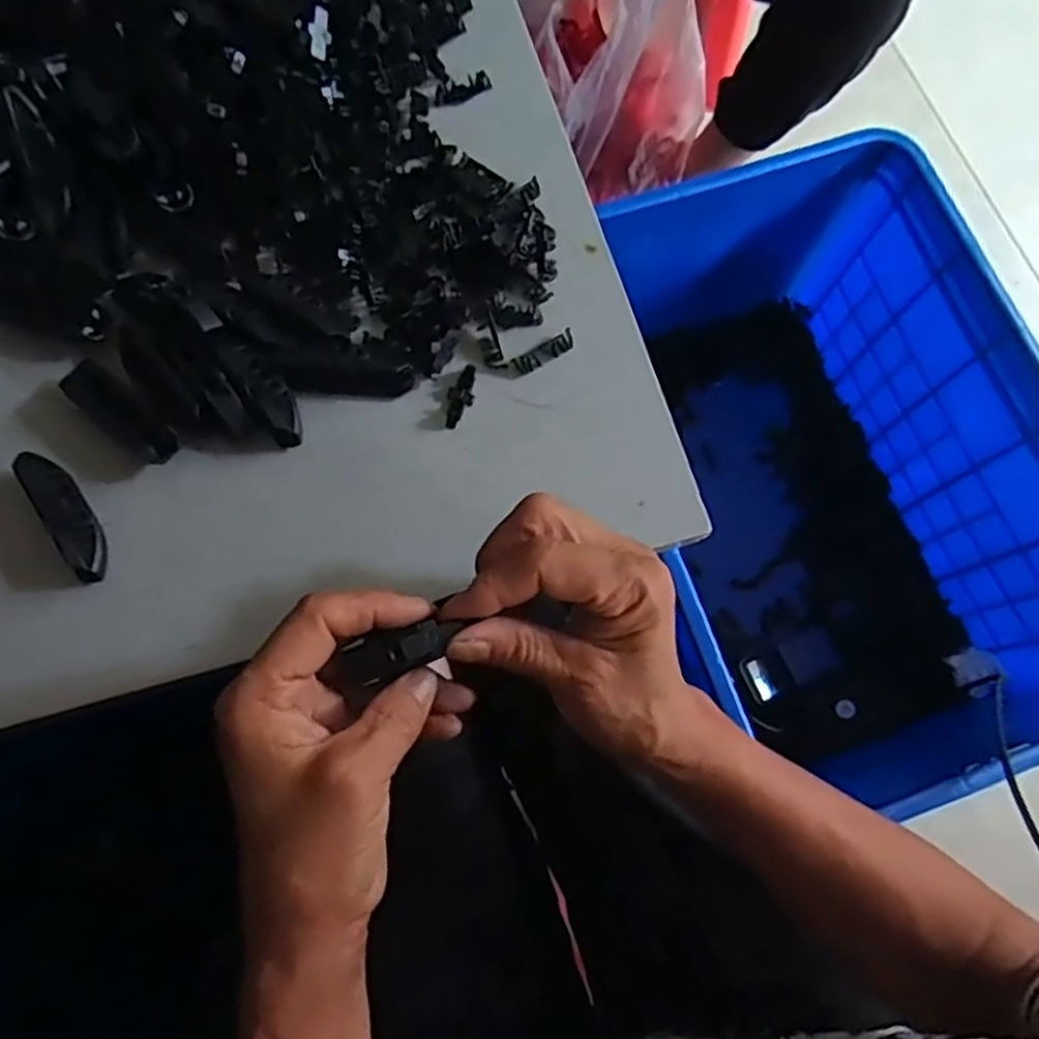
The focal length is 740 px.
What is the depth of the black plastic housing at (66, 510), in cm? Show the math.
Endpoints: (27, 452), (102, 580)
Physical span ≈ 7.1 cm
Apparent span = √((102 − 27)² + (580 − 452)²) = 148 px
Depth = focal length × physical span ÷ apparent span = 740 × 7.1 ÷ 148 = 35.5 cm
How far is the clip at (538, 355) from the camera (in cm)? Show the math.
Endpoints: (514, 370), (573, 337)
Physical span ≈ 3.6 cm
Apparent span = √((573 − 514)² + (370 − 337)²) = 68 px
Depth = focal length × physical span ÷ apparent span = 740 × 3.6 ÷ 68 = 39.2 cm
